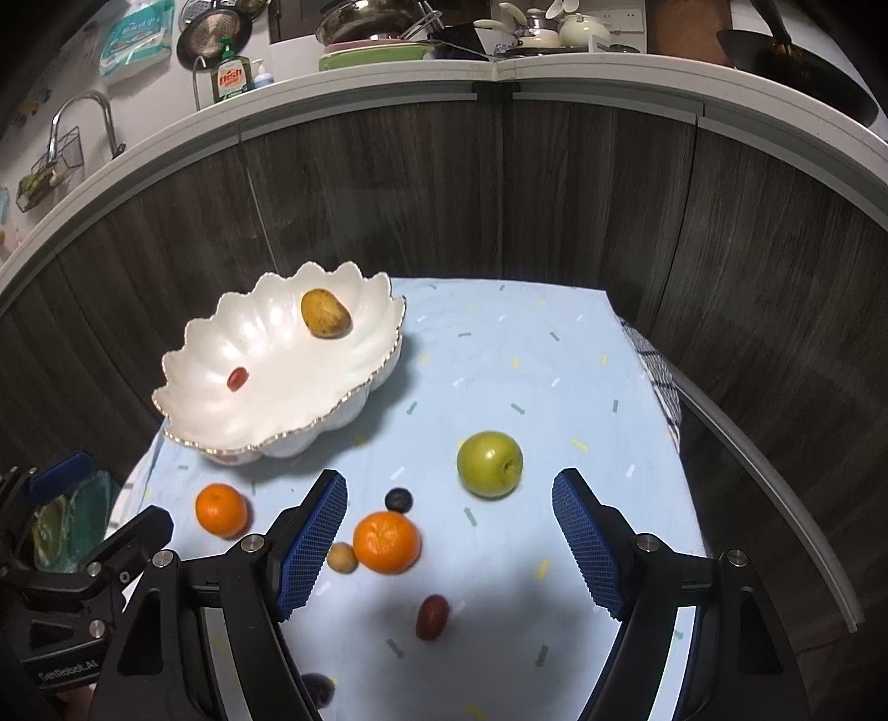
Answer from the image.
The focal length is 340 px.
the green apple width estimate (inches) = 1.8
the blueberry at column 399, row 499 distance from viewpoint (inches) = 9.6
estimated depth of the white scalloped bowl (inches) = 13.2
